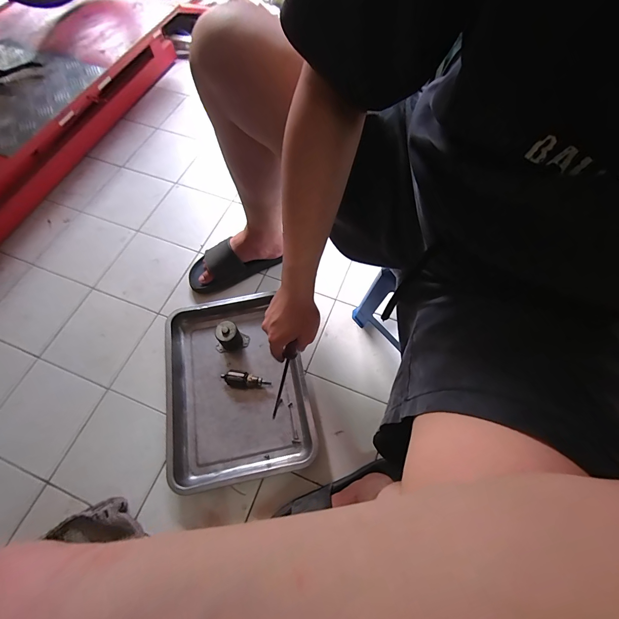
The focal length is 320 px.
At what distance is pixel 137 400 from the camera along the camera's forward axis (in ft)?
2.327

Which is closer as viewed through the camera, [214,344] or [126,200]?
[214,344]

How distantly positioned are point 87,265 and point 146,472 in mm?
549

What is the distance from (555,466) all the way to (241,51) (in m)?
0.509

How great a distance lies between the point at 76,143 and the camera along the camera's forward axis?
97.4 centimetres

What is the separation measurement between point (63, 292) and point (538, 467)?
100.6 centimetres

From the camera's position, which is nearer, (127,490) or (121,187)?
(127,490)

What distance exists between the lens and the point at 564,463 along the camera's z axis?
0.192 m

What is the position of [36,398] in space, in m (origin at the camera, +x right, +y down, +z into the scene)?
(-0.603, 0.197, 0.704)

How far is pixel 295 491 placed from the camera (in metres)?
0.631

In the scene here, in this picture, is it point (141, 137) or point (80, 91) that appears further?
point (141, 137)

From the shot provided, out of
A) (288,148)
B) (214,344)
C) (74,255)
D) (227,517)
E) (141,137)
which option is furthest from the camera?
(141,137)

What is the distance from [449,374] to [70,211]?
1.093 meters

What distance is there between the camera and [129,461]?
0.658m

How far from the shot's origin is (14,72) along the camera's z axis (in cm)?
90.4

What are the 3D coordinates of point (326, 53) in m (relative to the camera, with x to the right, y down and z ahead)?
(0.015, -0.221, 0.276)

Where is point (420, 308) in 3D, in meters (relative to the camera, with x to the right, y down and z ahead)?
(0.145, -0.001, 0.415)

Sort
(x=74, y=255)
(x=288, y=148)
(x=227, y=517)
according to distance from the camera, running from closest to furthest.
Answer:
1. (x=288, y=148)
2. (x=227, y=517)
3. (x=74, y=255)

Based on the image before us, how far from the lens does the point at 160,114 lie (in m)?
1.116

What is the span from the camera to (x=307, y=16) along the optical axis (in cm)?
25.9

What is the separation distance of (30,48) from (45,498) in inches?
52.32

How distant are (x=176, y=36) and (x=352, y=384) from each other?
1431mm

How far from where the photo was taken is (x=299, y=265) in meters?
0.411
